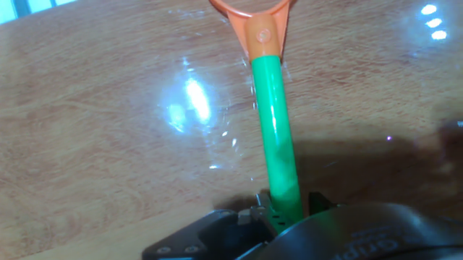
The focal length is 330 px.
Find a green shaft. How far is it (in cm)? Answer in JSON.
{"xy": [285, 193], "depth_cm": 19.7}
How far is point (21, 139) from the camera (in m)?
0.238
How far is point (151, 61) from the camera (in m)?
0.237
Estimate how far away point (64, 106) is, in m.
0.237
